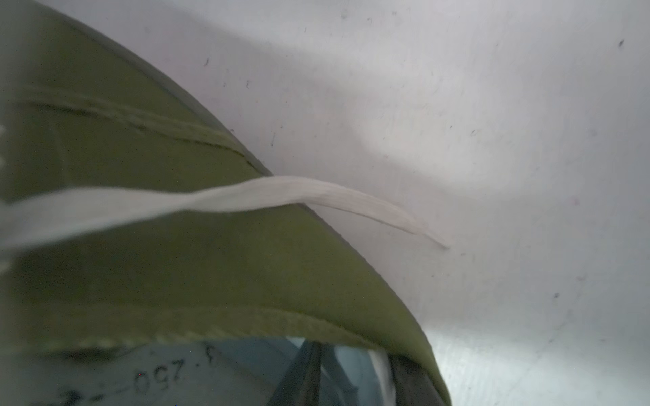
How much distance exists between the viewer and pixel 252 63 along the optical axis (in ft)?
0.47

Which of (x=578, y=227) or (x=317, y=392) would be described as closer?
(x=317, y=392)

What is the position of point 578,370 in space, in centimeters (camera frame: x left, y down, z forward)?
(-12.2, 7.4, 11.1)

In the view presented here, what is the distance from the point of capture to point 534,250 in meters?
0.12

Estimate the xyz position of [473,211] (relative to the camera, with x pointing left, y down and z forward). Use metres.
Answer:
(-0.076, 0.002, 0.121)

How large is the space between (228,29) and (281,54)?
0.133 feet

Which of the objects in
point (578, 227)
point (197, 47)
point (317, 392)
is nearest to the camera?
point (317, 392)

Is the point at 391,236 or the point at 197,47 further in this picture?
the point at 197,47

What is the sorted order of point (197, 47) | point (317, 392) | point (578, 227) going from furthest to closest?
1. point (197, 47)
2. point (578, 227)
3. point (317, 392)

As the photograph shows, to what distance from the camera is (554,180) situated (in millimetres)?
115

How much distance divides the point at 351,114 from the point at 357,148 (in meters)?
0.02

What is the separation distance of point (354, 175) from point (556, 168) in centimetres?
10.2

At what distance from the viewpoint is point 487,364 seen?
0.12m

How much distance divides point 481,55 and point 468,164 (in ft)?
0.18

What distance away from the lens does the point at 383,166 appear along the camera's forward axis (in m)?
0.13

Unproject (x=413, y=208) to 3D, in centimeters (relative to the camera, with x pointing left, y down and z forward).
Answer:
(-4.6, 0.0, 12.6)

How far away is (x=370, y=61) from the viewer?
13.1 cm

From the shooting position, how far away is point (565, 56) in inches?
4.53

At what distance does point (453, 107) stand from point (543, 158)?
5.1 cm

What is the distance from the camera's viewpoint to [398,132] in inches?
5.03

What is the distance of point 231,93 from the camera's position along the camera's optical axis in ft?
0.48

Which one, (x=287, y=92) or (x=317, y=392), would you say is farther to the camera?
(x=287, y=92)

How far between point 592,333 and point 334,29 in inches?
7.90
